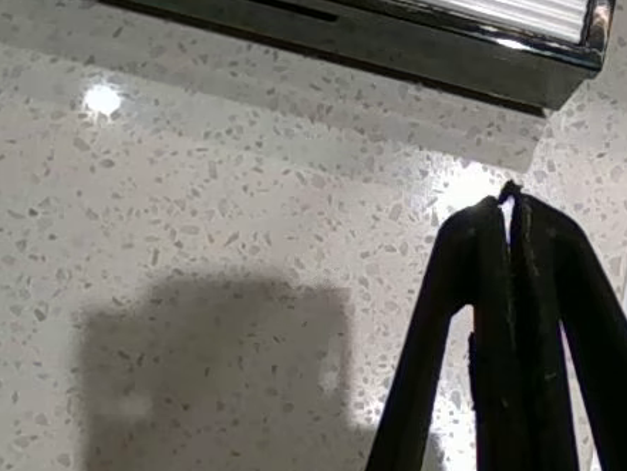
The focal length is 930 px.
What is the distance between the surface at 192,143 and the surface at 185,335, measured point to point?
Around 7.1 cm.
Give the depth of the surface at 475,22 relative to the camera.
About 29.2 cm from the camera.
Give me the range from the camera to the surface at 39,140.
Estimated at 35.5 cm.
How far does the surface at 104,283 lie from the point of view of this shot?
Roughly 34.3 cm.
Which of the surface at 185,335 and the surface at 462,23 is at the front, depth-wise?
I'd say the surface at 462,23.
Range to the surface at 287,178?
It's about 35.0 cm away.
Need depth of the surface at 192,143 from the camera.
It's 35.4 cm away.
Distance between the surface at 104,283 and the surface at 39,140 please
It's about 5.9 cm.
